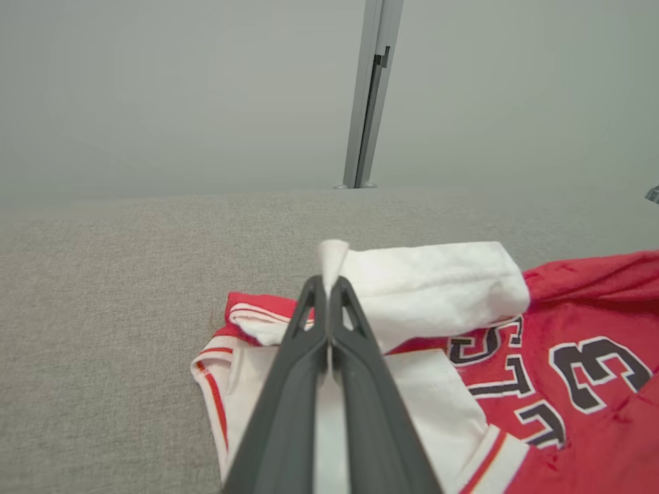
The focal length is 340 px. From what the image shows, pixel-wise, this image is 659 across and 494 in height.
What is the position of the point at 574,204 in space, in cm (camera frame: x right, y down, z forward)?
(35.6, -6.3, 47.5)

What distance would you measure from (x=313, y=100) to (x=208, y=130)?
0.195 meters

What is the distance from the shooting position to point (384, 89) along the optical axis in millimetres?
657

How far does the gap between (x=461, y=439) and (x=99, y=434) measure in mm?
177

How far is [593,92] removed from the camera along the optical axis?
2.521 feet

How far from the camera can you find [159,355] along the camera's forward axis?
0.643 ft

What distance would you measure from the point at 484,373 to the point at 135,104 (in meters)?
0.616

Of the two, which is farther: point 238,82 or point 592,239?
point 238,82

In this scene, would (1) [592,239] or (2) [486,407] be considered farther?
(1) [592,239]

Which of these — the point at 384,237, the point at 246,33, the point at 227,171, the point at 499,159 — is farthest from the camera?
the point at 499,159

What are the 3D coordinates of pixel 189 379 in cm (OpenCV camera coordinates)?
(-7.9, 7.4, 18.5)

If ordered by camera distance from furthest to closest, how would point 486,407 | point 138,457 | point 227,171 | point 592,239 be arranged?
point 227,171
point 592,239
point 486,407
point 138,457

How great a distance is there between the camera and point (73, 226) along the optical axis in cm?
31.2

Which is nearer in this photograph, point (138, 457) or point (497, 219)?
point (138, 457)

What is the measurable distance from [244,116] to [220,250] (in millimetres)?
396

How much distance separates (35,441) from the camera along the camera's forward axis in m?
0.152

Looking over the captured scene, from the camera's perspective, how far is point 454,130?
29.10 inches

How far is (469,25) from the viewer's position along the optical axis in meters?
0.621

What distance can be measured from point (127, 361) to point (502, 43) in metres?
0.801

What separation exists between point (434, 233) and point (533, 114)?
625 millimetres

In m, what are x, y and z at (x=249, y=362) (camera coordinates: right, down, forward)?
(-0.042, 0.062, 0.176)

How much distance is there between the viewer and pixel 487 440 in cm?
15.4

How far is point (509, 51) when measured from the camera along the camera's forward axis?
0.666m
